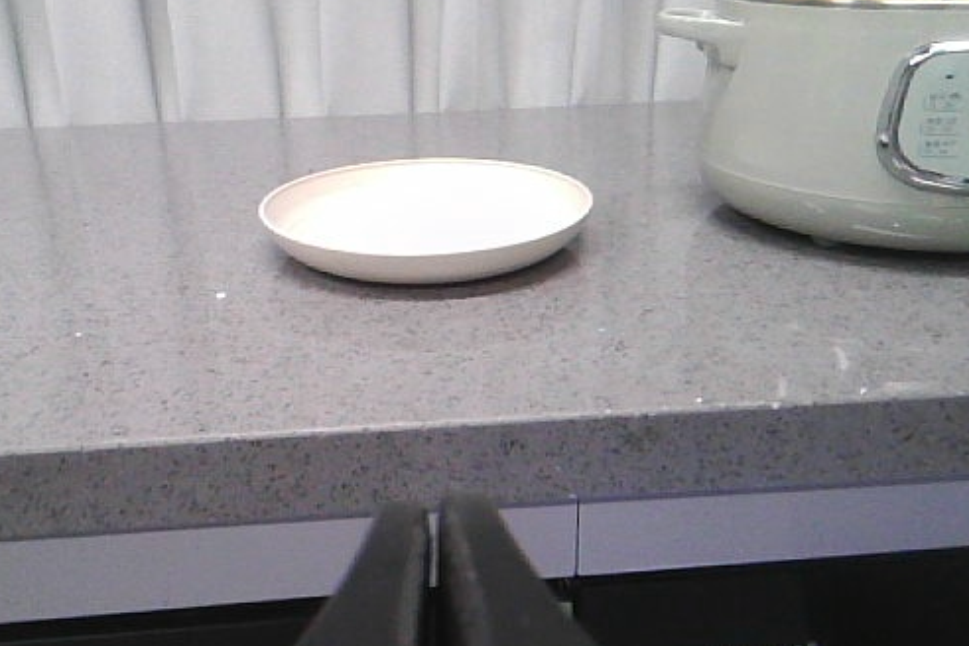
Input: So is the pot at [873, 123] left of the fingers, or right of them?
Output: Going by the photo, right.
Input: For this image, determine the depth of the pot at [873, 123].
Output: Roughly 0.490 meters.
